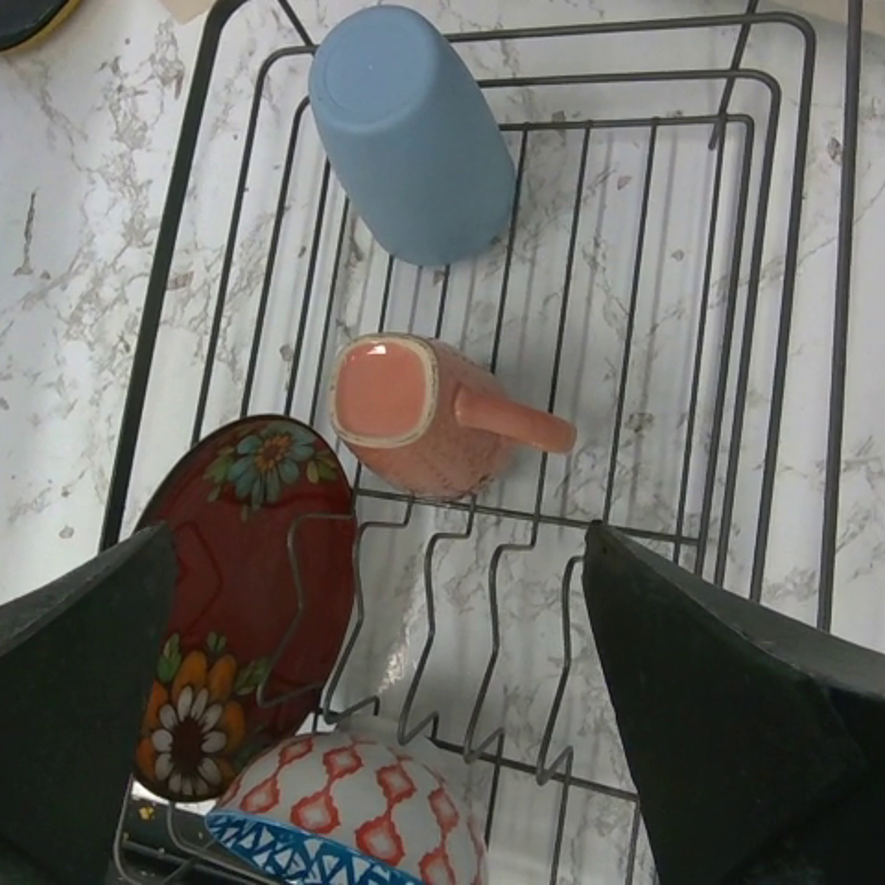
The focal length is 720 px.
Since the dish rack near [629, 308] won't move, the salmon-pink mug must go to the right in the image to meet it.
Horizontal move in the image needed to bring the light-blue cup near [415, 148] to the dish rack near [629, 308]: right.
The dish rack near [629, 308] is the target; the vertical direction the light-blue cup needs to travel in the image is down.
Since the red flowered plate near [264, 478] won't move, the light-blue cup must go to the left in the image to meet it.
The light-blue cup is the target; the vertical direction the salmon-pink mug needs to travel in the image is up.
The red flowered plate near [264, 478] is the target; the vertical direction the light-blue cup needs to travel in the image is down.
